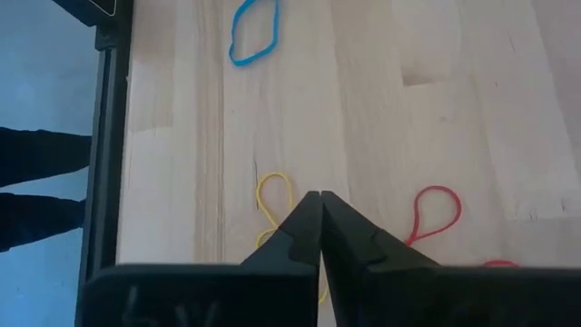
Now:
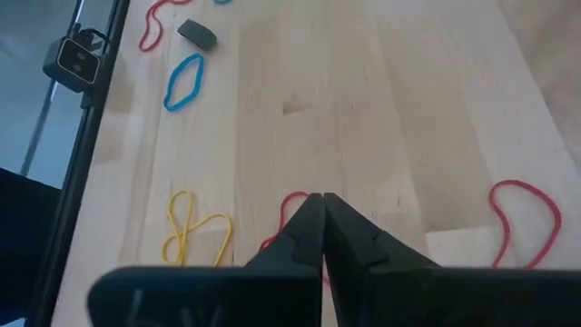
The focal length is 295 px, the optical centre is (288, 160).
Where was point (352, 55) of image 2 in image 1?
[490, 17]
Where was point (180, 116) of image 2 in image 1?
[253, 74]
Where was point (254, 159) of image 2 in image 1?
[370, 139]
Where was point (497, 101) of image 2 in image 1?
out of view
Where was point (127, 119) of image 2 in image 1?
[173, 70]
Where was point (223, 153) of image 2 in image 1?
[326, 128]
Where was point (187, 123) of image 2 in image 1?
[266, 84]
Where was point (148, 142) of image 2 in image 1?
[211, 104]
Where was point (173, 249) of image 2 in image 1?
hidden
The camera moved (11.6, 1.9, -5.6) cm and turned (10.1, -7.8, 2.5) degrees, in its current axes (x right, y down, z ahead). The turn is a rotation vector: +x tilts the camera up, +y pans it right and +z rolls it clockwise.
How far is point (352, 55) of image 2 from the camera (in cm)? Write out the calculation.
Match in image 1: (490, 17)
Lens distortion: small
With the camera's turn undone = (490, 17) rotated by (-10.1, 7.8, -2.5) degrees = (531, 56)
Disparity in x = 531 - 352 = 179 px
Pixels from centre = 531 - 288 = 243 px
Depth = (focal length * move right - pixels from centre * move ahead) / disparity = (295 * 11.6 - 243 * (-5.6)) / 179 = (3422 - (-1360.8)) / 179 = 4782.8 / 179 = 26.7 cm
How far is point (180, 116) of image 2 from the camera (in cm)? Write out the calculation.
Match in image 1: (253, 74)
Lens distortion: small
With the camera's turn undone = (253, 74) rotated by (-10.1, 7.8, -2.5) degrees = (291, 129)
Disparity in x = 291 - 180 = 111 px
Pixels from centre = 291 - 288 = 3 px
Depth = (focal length * move right - pixels from centre * move ahead) / disparity = (295 * 11.6 - 3 * (-5.6)) / 111 = (3422 - (-16.8)) / 111 = 3438.8 / 111 = 31.0 cm
